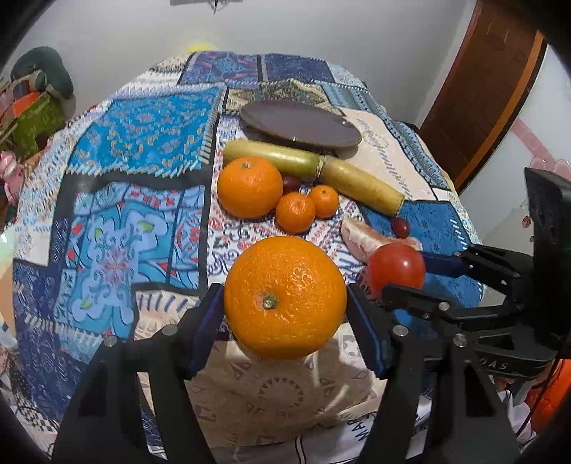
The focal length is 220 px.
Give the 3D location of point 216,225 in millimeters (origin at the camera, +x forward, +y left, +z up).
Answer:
(196, 64, 5)

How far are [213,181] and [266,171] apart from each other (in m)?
0.067

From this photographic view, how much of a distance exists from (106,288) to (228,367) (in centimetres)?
13.2

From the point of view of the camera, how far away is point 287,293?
0.311 ft

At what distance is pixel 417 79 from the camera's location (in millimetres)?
1383

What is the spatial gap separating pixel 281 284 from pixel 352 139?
28.4cm

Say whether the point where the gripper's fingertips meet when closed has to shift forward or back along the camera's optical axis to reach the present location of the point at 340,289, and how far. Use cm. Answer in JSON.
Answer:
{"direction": "back", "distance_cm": 2.6}

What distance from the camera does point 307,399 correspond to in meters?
0.118

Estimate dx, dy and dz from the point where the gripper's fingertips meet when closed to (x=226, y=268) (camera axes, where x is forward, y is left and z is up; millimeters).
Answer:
(41, 48, 3)

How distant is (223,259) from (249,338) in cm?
9.4

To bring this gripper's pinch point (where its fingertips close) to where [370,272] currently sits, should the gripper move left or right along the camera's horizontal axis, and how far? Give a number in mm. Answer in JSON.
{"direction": "right", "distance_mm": 65}

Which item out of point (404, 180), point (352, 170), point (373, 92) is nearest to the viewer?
point (352, 170)

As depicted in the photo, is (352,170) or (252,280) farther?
(352,170)

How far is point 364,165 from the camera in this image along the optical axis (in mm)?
302

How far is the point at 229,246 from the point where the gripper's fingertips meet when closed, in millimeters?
76

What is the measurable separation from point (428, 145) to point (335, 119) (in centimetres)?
204.6

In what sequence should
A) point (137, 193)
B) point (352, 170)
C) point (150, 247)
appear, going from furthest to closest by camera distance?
point (352, 170), point (137, 193), point (150, 247)

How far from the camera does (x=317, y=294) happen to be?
0.096 m

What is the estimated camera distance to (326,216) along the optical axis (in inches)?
8.64

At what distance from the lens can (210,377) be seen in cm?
12.1

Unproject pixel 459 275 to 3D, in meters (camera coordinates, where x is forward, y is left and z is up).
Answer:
(0.138, -0.144, -0.038)

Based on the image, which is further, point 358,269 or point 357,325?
point 358,269

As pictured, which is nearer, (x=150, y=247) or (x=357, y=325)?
(x=357, y=325)

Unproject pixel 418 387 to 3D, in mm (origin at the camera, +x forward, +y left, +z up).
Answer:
(44, -40, -47)

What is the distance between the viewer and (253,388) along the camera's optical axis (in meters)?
0.118

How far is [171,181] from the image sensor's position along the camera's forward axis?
22.2 centimetres

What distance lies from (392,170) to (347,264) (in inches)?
8.24
